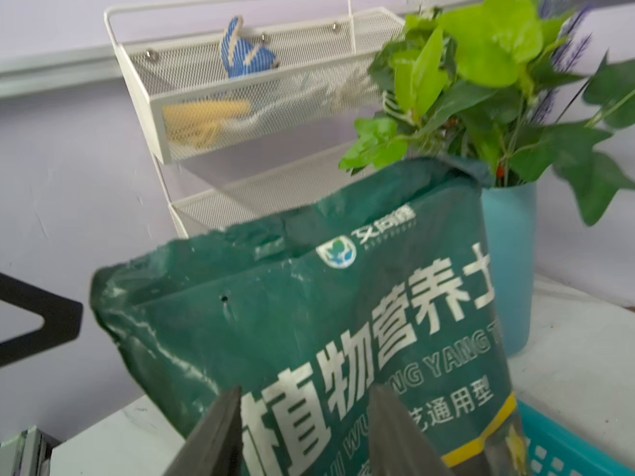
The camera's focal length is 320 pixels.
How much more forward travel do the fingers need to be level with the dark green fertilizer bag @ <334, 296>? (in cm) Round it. I'd say 4cm.
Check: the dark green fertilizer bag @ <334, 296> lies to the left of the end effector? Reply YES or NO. NO
